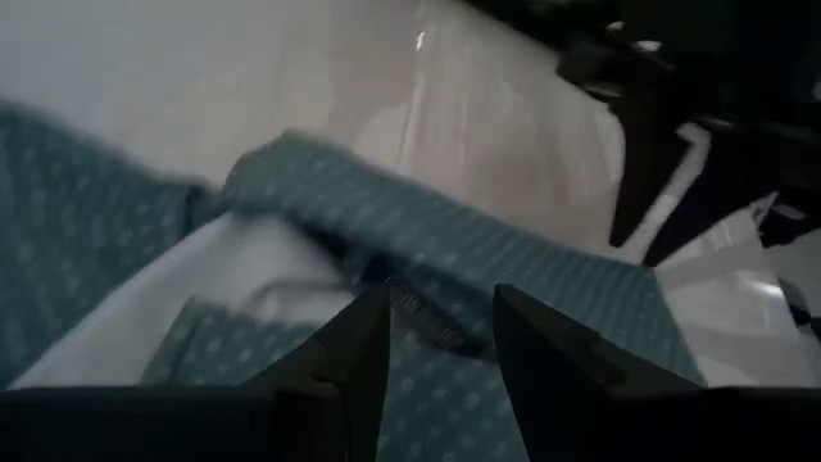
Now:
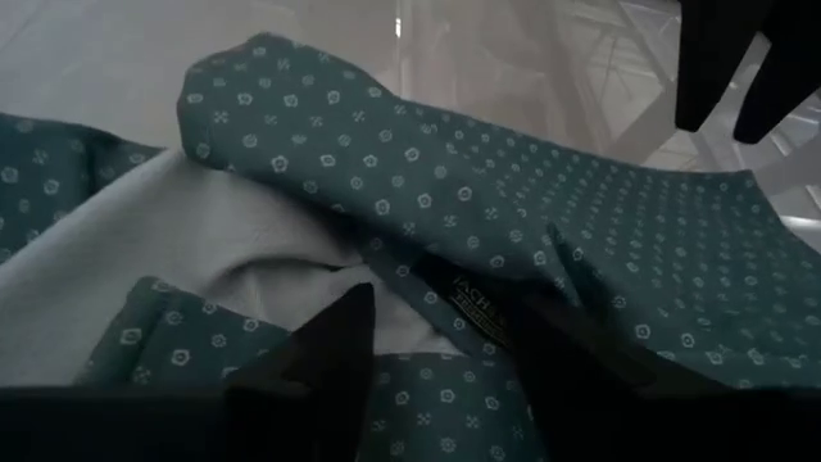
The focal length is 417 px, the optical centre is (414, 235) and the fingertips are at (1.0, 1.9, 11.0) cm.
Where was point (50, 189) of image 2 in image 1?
[165, 221]
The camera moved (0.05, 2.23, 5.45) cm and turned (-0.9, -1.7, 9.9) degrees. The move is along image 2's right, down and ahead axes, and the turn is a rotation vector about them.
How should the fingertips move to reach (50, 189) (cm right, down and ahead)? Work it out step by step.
In image 1: (165, 221)
Lens distortion: small
Without the rotation = (165, 221) rotated by (0.9, 1.7, -9.9) degrees = (182, 256)
Disparity in x = 182 - 50 = 132 px
Pixels from centre = 182 - 414 = -232 px
Depth = (focal length × move right - pixels from centre × move ahead) / disparity = (417 × 0.05 - (-232) × 5.45) / 132 = (20.85 - (-1264.4)) / 132 = 1285.25 / 132 = 9.7 cm
Right of the camera = (x - centre x) × depth / focal length = (50 - 414) × 9.7 / 417 = -8.5 cm
Down from the camera = (y - centre y) × depth / focal length = (189 - 235) × 9.7 / 417 = -1.1 cm
From the fingertips = (right, down, depth) - fingertips = (-8.5, -1.1, 9.7) - (1.0, 1.9, 11.0) = (-9.5, -3.0, -1.3) cm
Between the fingers? no
